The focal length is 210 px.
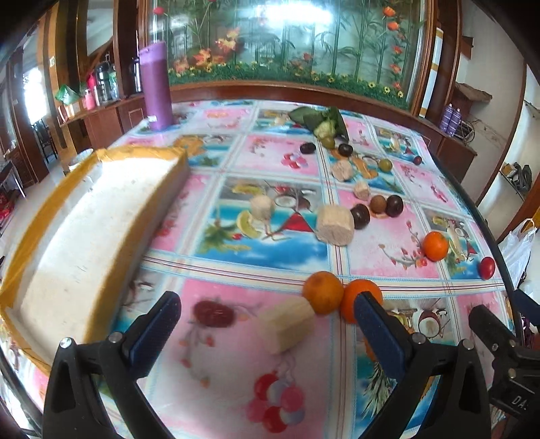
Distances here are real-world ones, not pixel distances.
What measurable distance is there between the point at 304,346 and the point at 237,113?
49.1cm

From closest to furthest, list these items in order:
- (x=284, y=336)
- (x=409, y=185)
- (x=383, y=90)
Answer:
(x=284, y=336) < (x=409, y=185) < (x=383, y=90)

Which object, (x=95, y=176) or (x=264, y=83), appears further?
(x=264, y=83)

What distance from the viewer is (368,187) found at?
23.5 cm

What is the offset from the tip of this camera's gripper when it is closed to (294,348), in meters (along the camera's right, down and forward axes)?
(0.020, 0.049, 0.003)

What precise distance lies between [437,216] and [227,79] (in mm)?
1281

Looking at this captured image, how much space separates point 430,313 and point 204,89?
1409 millimetres

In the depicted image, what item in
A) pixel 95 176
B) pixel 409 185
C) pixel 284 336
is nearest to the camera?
pixel 284 336

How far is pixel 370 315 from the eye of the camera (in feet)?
0.279

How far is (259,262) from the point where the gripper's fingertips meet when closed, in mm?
53

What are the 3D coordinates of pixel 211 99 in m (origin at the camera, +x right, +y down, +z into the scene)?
(-0.348, -0.832, 1.073)

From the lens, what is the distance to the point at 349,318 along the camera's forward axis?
0.459 ft

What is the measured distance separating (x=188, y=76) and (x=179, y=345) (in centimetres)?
143.7

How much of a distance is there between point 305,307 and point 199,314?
0.081 m

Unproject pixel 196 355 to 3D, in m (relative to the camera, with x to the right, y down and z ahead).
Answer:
(-0.050, 0.088, 0.125)

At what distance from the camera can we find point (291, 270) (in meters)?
0.179

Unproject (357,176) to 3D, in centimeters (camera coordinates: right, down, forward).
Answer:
(13.8, -8.5, 28.6)

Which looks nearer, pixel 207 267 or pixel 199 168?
pixel 207 267

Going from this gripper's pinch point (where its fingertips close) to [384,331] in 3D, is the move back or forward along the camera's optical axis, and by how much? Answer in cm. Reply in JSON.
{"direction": "back", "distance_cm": 6.0}

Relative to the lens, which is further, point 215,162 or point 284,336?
point 215,162

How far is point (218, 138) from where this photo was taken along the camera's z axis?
0.350 metres

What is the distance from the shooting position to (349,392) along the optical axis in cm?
10.8

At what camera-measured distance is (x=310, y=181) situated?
10.44 inches

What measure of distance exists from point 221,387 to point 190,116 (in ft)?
1.804

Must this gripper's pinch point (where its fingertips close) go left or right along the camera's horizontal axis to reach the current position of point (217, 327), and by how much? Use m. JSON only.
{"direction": "left", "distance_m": 0.036}

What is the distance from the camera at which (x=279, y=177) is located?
0.881 ft

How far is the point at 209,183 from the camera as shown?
254 millimetres
